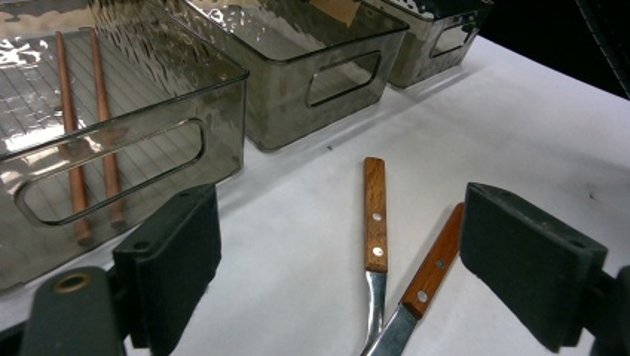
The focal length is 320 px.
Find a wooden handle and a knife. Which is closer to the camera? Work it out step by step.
Wooden handle: at (373, 163), depth ≈ 24.6 cm
Knife: at (401, 324), depth ≈ 16.8 cm
Compare the depths: 16.8 < 24.6
Answer: knife
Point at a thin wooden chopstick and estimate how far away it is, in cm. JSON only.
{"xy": [64, 83], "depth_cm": 25.3}
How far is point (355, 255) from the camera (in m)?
0.200
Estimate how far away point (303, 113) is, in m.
0.245
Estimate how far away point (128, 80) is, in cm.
27.9
